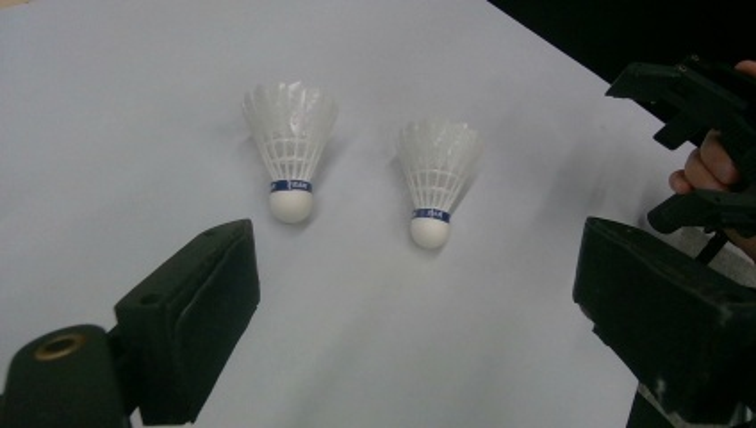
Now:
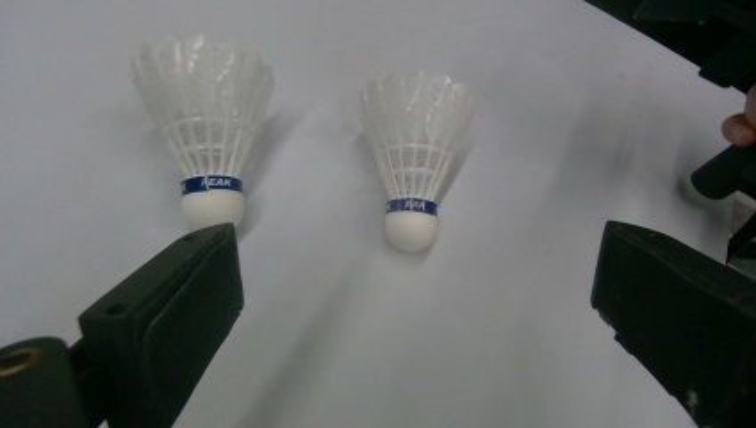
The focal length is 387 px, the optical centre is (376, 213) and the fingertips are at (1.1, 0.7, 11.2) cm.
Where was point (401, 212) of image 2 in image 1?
[424, 218]
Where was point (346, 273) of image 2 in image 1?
[378, 261]
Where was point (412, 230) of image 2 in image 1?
[430, 232]
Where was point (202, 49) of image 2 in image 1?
[297, 91]
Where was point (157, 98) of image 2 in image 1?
[263, 123]
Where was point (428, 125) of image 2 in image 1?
[449, 158]
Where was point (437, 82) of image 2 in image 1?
[458, 128]
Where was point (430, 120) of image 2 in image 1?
[450, 154]
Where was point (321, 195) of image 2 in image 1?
[364, 201]
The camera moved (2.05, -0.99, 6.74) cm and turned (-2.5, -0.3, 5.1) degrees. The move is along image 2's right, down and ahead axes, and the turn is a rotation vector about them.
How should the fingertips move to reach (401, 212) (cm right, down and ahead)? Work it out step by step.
Match in image 1: (424, 218)
Lens distortion: small
Without the rotation = (424, 218) rotated by (2.5, 0.3, -5.1) degrees = (426, 197)
Shift in x = 426 - 401 = 25 px
Pixels from centre = 426 - 376 = 50 px
Depth = (focal length * move right - pixels from centre * move ahead) / shift = (387 * 2.05 - 50 * 6.74) / 25 = (793.35 - 337) / 25 = 456.35 / 25 = 18.3 cm
Right of the camera = (x - centre x) * depth / focal length = (401 - 376) * 18.3 / 387 = 1.2 cm
Down from the camera = (y - centre y) * depth / focal length = (212 - 213) * 18.3 / 387 = 0.0 cm
From the fingertips = (right, down, depth) - fingertips = (1.2, 0.0, 18.3) - (1.1, 0.7, 11.2) = (0.1, -0.7, 7.1) cm
Between the fingers? no
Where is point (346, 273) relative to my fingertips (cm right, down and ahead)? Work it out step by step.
Match in image 1: (378, 261)
Lens distortion: small
Without the rotation = (378, 261) rotated by (2.5, 0.3, -5.1) degrees = (384, 244)
Shift in x = 384 - 346 = 38 px
Pixels from centre = 384 - 376 = 8 px
Depth = (focal length * move right - pixels from centre * move ahead) / shift = (387 * 2.05 - 8 * 6.74) / 38 = (793.35 - 53.92) / 38 = 739.43 / 38 = 19.5 cm
Right of the camera = (x - centre x) * depth / focal length = (346 - 376) * 19.5 / 387 = -1.5 cm
Down from the camera = (y - centre y) * depth / focal length = (273 - 213) * 19.5 / 387 = 3.0 cm
From the fingertips = (right, down, depth) - fingertips = (-1.5, 3.0, 19.5) - (1.1, 0.7, 11.2) = (-2.6, 2.3, 8.3) cm
Between the fingers? no
